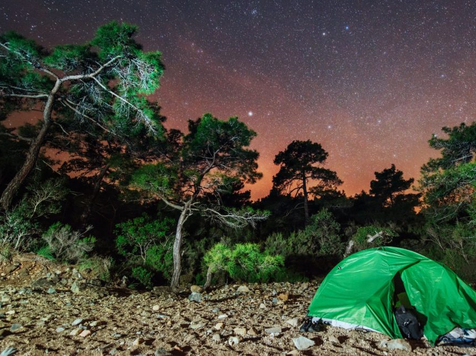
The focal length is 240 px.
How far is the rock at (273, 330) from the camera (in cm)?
408.2
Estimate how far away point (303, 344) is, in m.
3.584
